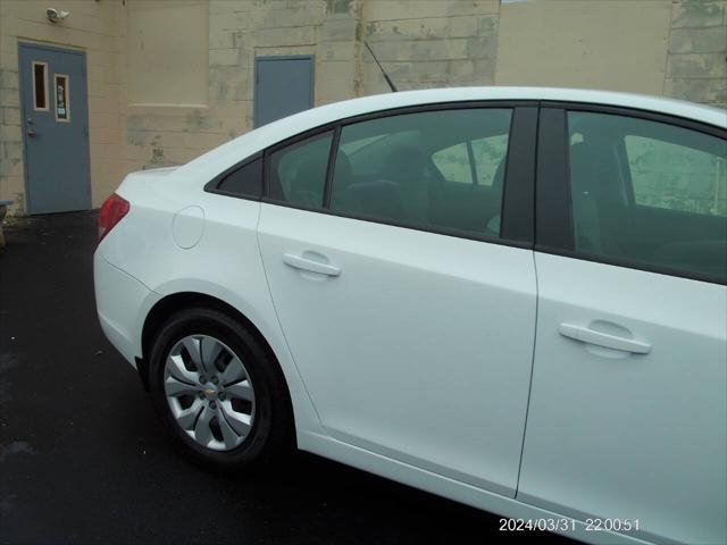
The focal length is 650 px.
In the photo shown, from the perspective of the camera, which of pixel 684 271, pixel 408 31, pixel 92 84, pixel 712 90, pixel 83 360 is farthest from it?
pixel 92 84

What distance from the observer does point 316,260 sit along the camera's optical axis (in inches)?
93.4

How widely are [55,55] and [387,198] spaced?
880cm

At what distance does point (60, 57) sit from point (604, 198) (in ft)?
30.9

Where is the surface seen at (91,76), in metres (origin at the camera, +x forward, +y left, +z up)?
(9.95, 4.17, 3.00)

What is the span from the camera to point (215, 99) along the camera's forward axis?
9578 mm

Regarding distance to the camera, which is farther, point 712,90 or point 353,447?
point 712,90

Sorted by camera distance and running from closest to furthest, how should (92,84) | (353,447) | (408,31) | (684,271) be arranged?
(684,271) < (353,447) < (408,31) < (92,84)

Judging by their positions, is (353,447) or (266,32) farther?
(266,32)

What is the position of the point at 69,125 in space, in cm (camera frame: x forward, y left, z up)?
(966, 437, 219)

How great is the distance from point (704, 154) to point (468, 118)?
0.78m

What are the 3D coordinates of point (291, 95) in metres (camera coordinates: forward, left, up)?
(8.94, 0.99, 2.43)

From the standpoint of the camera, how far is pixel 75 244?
7668 millimetres

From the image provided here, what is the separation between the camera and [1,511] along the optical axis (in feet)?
8.29

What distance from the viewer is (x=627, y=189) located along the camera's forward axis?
216 cm

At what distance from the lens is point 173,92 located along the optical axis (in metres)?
10.0

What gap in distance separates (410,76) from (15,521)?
22.3ft

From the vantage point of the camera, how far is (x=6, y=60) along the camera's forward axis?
29.1 ft

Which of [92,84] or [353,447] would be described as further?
[92,84]

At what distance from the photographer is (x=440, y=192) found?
2.38 meters

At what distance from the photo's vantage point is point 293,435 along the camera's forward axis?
264cm

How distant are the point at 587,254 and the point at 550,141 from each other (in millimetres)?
419

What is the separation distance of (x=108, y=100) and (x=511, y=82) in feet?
20.9
